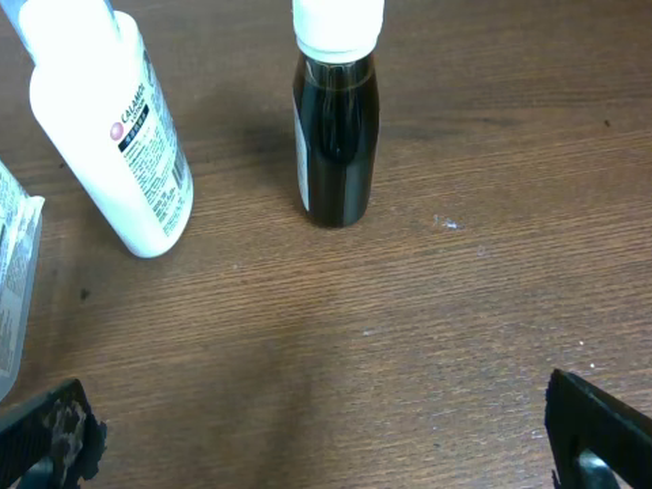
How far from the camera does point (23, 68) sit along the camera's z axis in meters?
0.296

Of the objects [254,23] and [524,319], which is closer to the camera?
[524,319]

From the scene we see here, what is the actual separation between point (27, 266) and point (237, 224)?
0.101 metres

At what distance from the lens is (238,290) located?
20.9 cm

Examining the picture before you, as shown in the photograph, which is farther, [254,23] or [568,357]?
[254,23]

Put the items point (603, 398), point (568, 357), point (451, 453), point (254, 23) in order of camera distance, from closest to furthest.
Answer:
1. point (603, 398)
2. point (451, 453)
3. point (568, 357)
4. point (254, 23)

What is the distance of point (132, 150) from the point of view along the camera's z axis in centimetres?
16.0

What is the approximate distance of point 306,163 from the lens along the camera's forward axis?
0.630 ft

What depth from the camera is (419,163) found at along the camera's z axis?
250 mm

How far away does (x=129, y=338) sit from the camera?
0.641ft

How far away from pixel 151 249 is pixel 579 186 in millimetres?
223

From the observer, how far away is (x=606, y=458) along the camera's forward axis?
0.237 ft

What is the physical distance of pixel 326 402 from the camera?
0.183 m

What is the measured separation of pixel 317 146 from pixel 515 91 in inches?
6.60

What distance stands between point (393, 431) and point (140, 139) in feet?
0.493

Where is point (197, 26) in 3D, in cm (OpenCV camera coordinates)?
(-9.5, -16.1, 31.8)

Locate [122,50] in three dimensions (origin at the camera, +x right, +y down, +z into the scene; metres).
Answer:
(-0.068, -0.065, 0.142)

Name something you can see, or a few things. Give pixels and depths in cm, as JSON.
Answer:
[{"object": "dark bottle", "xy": [336, 129], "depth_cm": 17.1}, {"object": "white bottle", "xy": [120, 136], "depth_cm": 15.2}]
